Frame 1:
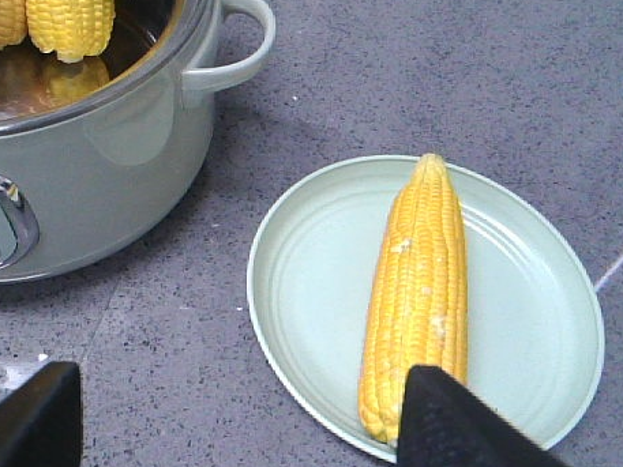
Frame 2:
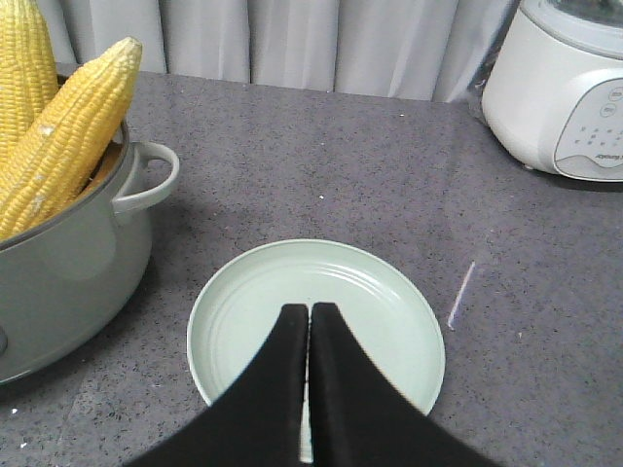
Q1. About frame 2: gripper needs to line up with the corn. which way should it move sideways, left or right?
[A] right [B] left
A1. [B]

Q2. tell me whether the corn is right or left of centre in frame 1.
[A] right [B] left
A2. [A]

